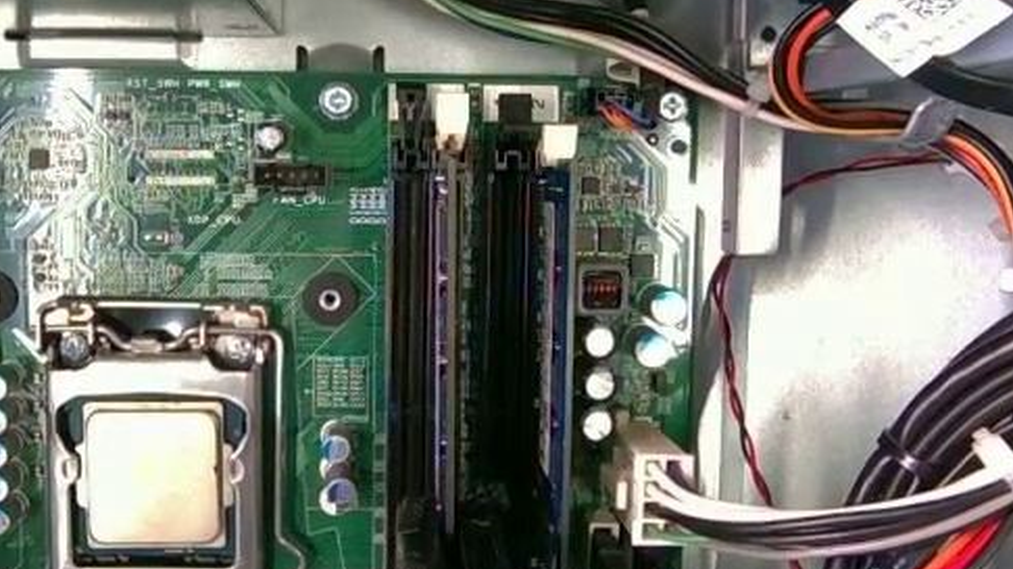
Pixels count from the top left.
width (the square metal processor socket at pixel (151, 455)) = 3.0 cm
the square metal processor socket at pixel (151, 455) distance from viewpoint = 17.8 cm
